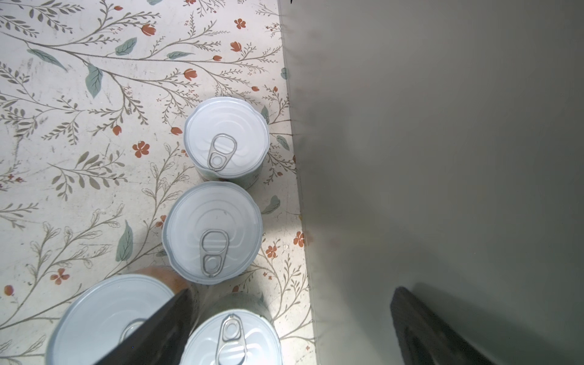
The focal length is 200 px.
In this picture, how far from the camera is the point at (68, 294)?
17.7 centimeters

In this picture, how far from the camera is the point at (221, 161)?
17.9 centimeters

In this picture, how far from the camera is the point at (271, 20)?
31.0 centimeters

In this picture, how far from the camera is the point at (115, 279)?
13.8 centimeters

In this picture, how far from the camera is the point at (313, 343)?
21.5 centimeters

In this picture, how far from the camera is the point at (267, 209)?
23.8 centimeters

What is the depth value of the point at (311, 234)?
21.9 centimeters

